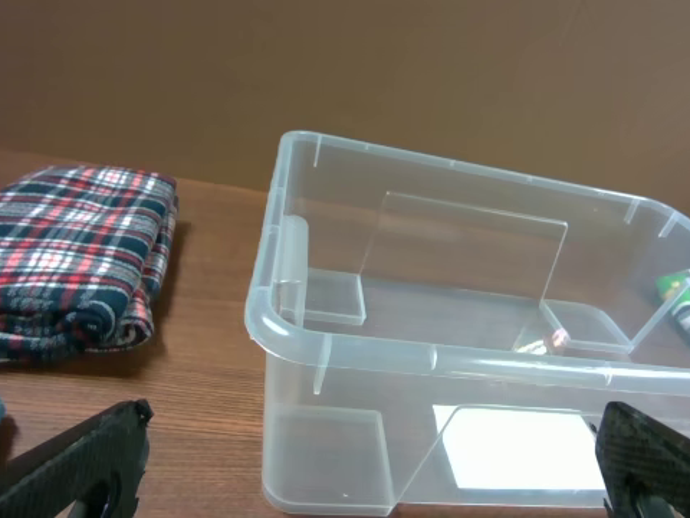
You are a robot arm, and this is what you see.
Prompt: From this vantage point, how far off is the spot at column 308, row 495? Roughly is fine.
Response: 25 centimeters

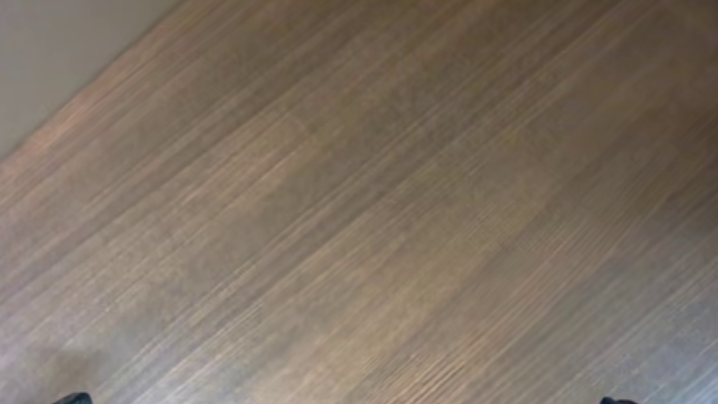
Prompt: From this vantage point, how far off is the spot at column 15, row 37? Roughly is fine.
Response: 37 centimeters

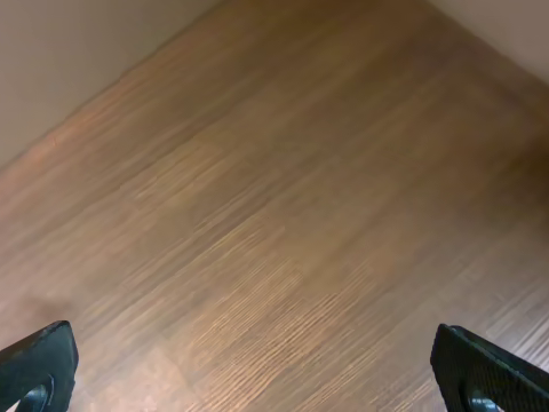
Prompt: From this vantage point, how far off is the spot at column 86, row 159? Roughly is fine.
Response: 43 centimeters

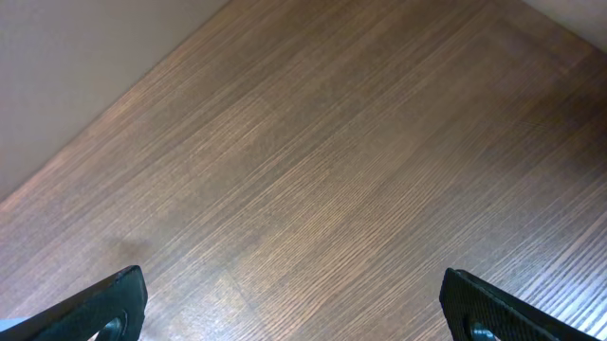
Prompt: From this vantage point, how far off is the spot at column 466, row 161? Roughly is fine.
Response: 34 centimeters

